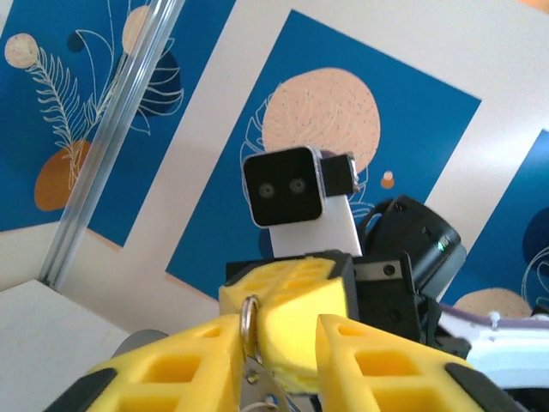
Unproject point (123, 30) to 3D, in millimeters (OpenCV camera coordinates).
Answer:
(-288, -331, 633)

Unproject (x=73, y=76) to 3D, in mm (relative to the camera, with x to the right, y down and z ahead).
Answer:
(-349, -222, 578)

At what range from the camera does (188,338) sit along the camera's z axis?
7.6 centimetres

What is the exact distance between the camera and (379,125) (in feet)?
2.21

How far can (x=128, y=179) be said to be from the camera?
0.74 meters

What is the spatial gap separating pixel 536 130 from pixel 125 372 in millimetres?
800

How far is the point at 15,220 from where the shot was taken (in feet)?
2.01

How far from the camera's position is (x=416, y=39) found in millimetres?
652

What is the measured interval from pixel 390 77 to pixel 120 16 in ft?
1.71

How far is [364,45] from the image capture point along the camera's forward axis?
66.4 centimetres

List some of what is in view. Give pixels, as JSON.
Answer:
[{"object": "ring", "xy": [249, 319]}]

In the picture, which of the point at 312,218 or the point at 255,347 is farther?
the point at 312,218

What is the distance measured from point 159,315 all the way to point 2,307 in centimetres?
28.6

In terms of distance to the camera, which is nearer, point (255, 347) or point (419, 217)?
point (255, 347)

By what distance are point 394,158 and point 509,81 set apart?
0.26 meters

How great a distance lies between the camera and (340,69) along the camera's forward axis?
0.67 m

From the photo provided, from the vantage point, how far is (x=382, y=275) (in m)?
0.17

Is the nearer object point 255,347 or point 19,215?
point 255,347
